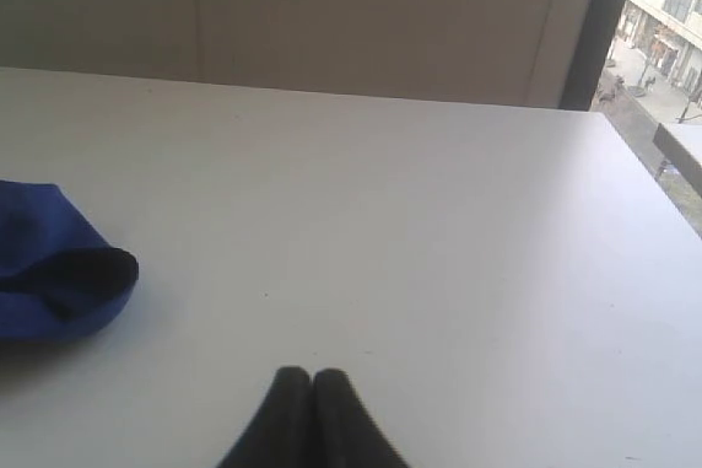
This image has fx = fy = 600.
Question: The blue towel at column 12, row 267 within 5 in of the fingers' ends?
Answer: No

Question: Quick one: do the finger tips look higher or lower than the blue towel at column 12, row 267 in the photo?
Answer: Lower

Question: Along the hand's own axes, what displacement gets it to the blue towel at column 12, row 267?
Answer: Left by 7.3 in, then down by 2.6 in, then forward by 10.2 in

